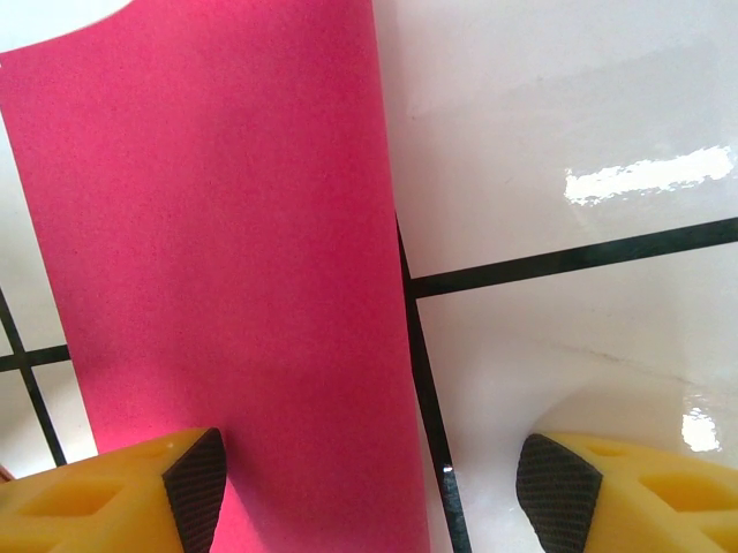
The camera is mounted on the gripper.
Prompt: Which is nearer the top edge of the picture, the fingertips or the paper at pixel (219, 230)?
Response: the paper at pixel (219, 230)

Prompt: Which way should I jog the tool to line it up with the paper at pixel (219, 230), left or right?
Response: left

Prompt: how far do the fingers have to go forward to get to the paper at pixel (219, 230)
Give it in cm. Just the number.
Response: 2.0

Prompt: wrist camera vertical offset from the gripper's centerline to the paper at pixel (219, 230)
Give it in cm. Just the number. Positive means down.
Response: -4.0

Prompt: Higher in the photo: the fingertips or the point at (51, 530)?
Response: the fingertips

